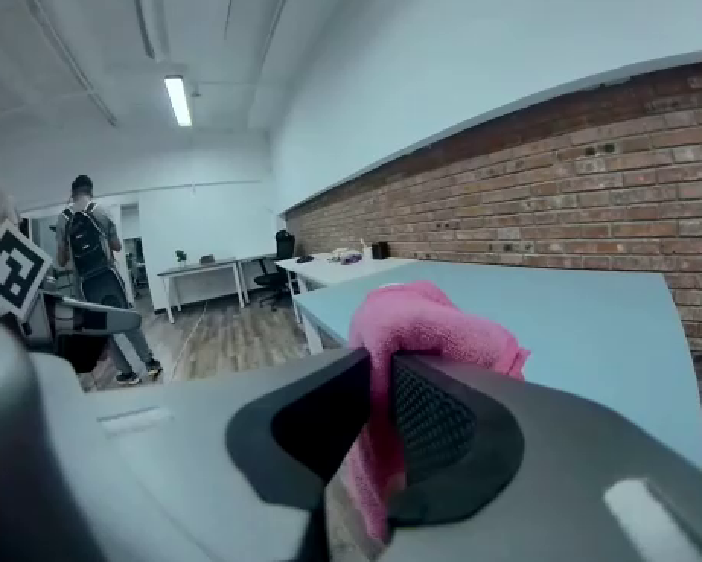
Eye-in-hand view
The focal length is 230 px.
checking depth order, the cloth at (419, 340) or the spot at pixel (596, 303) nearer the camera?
The cloth at (419, 340).

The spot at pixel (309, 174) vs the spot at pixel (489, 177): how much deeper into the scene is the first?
4.4 ft.

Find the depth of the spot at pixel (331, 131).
5.0 ft.

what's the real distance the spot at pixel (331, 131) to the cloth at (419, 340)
6.1 ft.

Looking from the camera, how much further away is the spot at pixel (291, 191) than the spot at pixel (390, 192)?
4.6 ft.

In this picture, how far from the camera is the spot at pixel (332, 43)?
4.0 ft.

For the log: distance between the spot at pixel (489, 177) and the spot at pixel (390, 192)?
2.2 ft.

